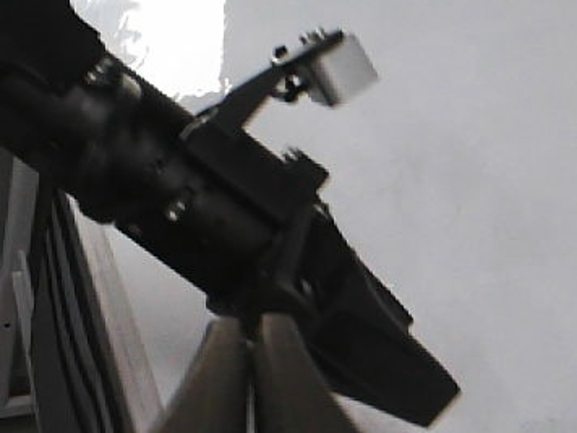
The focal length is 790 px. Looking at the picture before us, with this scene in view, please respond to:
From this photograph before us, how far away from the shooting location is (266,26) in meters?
0.565

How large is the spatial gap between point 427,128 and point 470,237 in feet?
0.246

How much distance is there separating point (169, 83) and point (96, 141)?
12.98 inches

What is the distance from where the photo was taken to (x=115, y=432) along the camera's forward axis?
574 mm

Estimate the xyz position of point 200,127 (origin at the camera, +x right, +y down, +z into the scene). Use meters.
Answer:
(-0.032, -0.032, 0.286)

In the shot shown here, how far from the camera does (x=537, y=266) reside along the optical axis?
38.2 cm

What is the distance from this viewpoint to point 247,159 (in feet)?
0.949

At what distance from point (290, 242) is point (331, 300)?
24mm

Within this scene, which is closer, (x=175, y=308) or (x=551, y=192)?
(x=551, y=192)

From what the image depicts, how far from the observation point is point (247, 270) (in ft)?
0.938

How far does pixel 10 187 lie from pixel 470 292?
0.888 meters

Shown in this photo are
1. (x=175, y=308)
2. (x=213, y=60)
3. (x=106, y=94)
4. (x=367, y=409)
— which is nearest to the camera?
(x=106, y=94)

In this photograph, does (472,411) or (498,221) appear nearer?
(472,411)

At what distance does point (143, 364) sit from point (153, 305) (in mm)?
38

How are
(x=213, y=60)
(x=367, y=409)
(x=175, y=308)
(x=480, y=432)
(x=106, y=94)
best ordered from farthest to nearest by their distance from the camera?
1. (x=213, y=60)
2. (x=175, y=308)
3. (x=367, y=409)
4. (x=480, y=432)
5. (x=106, y=94)

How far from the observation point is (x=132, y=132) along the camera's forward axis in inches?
10.94

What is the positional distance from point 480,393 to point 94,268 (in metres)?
0.281

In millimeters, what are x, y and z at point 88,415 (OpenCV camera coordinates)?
(-166, 164, 667)

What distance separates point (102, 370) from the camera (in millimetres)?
597

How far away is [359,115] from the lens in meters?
0.482

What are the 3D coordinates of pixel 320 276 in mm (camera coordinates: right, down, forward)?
(11, 20, 273)

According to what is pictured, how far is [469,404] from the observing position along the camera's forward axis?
36.9cm

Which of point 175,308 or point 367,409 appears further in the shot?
point 175,308
